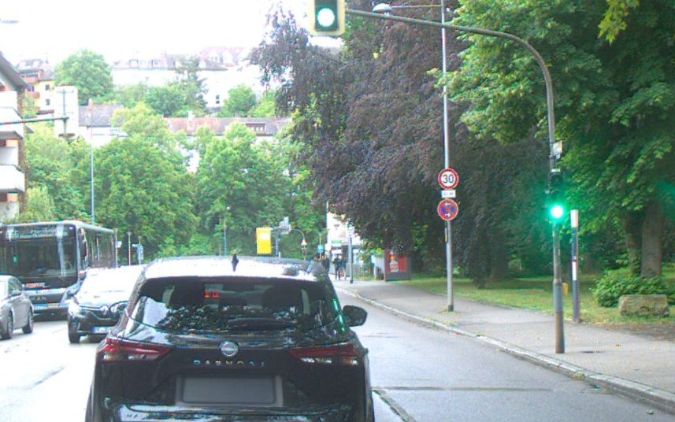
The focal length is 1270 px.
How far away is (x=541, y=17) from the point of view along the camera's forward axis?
31396mm

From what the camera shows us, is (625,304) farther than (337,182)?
No

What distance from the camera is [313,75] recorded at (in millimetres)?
61807

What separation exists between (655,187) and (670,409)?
1825 cm

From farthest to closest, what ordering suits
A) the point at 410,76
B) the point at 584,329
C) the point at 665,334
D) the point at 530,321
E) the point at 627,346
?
1. the point at 410,76
2. the point at 530,321
3. the point at 584,329
4. the point at 665,334
5. the point at 627,346

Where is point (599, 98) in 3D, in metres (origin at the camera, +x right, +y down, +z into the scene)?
(6.63, -2.72, 32.71)

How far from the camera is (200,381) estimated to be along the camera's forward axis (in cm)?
737

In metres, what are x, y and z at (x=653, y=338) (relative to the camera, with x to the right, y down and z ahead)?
(6.11, 2.37, 24.93)

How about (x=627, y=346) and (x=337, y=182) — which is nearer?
(x=627, y=346)

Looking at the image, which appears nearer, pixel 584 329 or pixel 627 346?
pixel 627 346

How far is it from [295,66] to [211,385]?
5614 cm

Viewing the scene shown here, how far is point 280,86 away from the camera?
63.3 m

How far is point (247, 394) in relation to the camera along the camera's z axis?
7.36m

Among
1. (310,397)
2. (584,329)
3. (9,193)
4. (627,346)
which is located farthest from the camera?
(9,193)

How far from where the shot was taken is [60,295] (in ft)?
128

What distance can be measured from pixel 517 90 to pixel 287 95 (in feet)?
113

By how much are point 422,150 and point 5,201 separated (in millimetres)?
31411

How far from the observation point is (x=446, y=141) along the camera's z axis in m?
44.9

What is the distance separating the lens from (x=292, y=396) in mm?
7353

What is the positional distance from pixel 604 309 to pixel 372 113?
726 inches

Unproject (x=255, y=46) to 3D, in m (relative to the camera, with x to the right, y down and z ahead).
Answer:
(-4.07, -7.81, 63.34)

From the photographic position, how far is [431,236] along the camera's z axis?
67.1 metres

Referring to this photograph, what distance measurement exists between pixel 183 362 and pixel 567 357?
1480 centimetres
